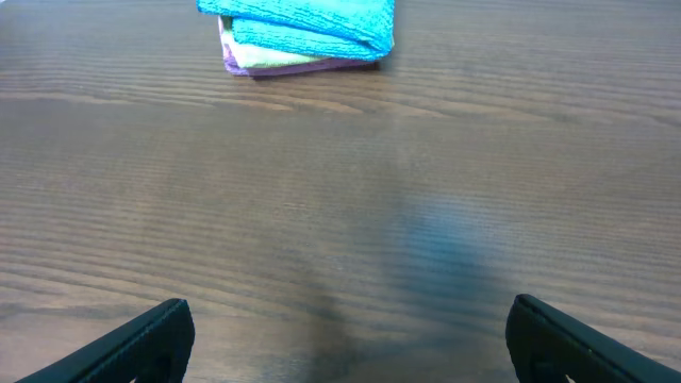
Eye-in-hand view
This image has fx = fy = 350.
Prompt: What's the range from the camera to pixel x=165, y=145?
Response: 28.6 cm

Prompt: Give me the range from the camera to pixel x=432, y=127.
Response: 28.5 cm

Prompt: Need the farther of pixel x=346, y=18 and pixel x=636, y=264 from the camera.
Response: pixel x=346, y=18

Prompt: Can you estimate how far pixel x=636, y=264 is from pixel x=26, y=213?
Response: 41.3 cm

